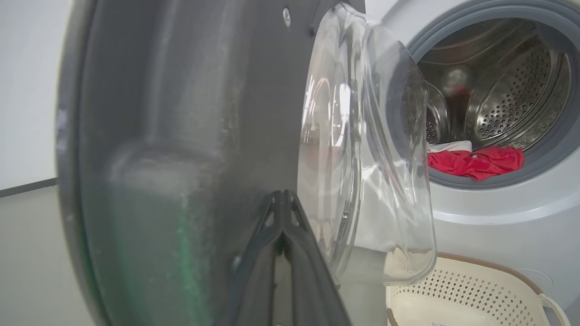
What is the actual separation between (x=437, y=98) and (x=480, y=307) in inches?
23.21

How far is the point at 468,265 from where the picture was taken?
1.616 feet

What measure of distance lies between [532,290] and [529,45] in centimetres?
59.1

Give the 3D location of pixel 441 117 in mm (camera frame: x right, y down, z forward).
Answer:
(488, -182, 706)

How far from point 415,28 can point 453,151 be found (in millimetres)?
288

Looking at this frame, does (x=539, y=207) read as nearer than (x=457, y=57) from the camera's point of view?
Yes

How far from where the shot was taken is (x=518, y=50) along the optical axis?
0.542 metres

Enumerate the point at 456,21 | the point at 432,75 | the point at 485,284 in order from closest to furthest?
1. the point at 456,21
2. the point at 485,284
3. the point at 432,75

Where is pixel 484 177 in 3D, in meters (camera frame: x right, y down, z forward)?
(0.386, 0.006, 0.431)

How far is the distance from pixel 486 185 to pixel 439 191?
8.5 cm

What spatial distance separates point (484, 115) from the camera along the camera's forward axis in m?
0.650

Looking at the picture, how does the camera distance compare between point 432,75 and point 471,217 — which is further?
point 432,75

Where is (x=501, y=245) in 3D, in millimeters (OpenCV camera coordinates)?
(453, 153, 458)

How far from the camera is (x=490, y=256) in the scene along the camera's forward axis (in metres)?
0.481

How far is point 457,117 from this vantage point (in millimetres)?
688

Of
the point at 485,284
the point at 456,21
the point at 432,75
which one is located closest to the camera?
the point at 456,21

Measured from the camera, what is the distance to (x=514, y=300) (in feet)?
1.505

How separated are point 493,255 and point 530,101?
44.9 cm

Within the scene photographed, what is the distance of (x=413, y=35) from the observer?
375mm

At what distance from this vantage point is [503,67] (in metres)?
0.578

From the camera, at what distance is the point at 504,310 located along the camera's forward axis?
1.566ft

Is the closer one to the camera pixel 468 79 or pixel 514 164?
pixel 514 164

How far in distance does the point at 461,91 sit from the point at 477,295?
0.568 metres
